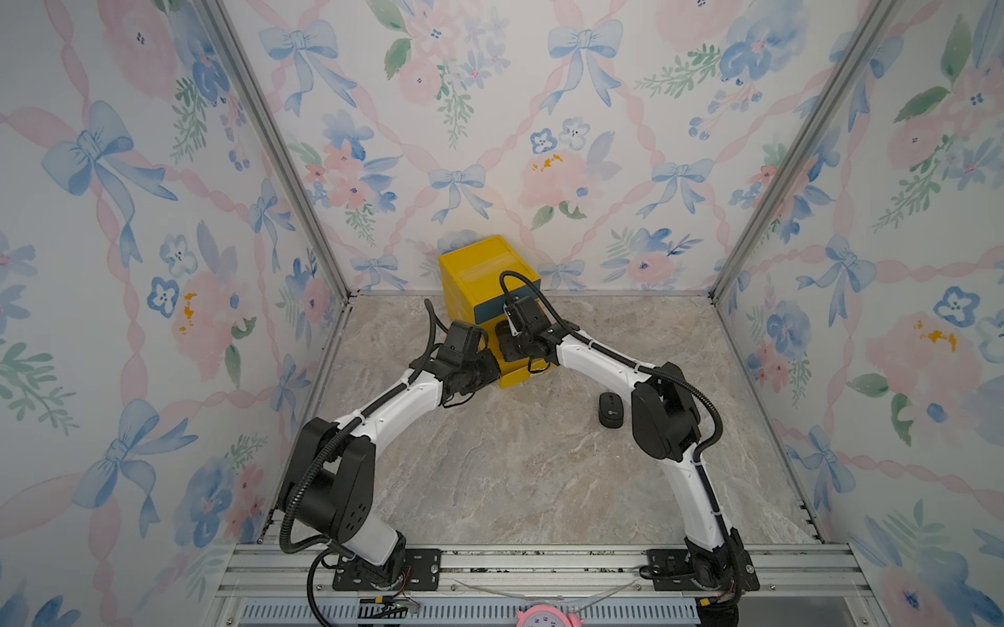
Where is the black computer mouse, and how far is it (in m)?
(611, 404), 0.967 m
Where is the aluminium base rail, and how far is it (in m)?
(772, 584), 0.744 m
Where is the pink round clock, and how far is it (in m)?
(537, 615), 0.691 m
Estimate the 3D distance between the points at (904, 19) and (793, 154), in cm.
26.1
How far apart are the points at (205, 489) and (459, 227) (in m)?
0.81
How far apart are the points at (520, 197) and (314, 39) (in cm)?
53.4
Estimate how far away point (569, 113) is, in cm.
86.7
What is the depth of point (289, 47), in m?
0.77
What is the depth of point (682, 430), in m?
0.60
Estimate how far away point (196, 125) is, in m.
0.68
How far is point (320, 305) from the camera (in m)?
1.15
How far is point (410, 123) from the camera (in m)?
0.89
